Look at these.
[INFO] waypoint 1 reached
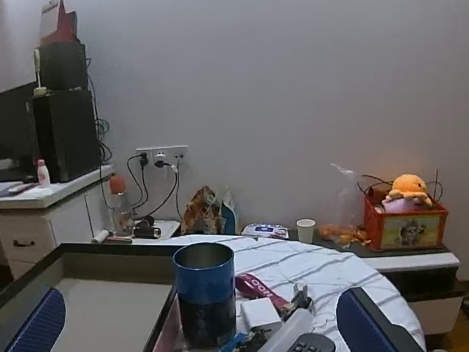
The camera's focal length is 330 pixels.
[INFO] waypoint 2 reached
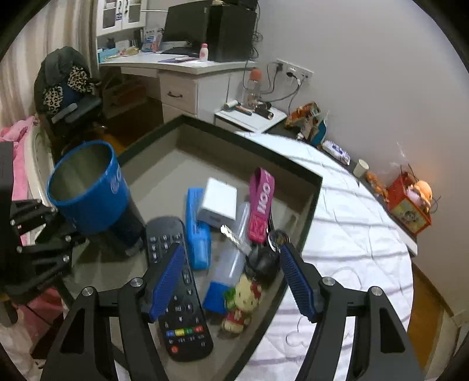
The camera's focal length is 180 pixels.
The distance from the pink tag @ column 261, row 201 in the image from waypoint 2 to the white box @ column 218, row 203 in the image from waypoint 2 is five centimetres.
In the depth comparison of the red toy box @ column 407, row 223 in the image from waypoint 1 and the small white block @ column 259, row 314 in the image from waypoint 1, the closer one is the small white block.
